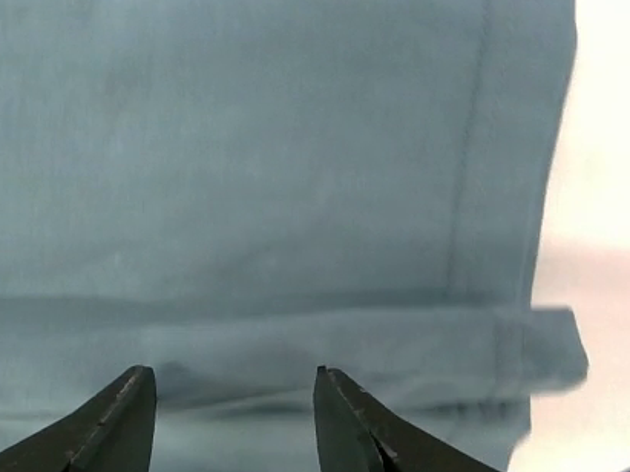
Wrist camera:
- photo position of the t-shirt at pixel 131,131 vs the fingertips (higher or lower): Higher
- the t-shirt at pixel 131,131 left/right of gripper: Left
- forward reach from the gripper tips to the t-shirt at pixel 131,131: 6.5 cm
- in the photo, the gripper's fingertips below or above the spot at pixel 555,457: Above
